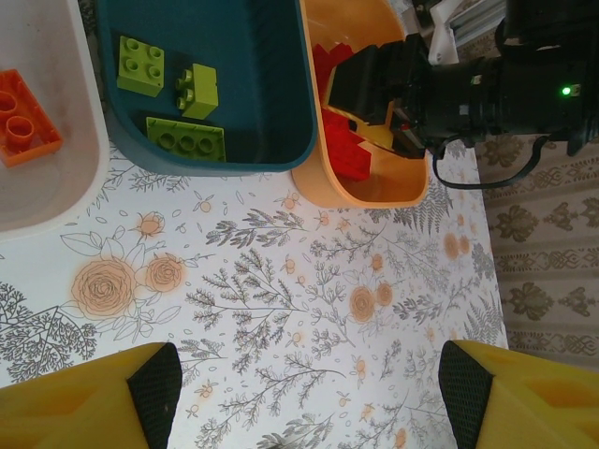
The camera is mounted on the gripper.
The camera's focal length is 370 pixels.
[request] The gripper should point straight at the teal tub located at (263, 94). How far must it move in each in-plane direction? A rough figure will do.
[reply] Left 4cm, up 3cm.
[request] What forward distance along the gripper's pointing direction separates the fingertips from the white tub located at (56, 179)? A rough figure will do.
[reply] 16cm.
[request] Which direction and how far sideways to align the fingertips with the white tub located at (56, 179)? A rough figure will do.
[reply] Left 17cm.
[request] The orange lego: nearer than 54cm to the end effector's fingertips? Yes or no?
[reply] Yes.
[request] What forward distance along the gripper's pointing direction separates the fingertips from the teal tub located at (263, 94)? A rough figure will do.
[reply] 30cm.
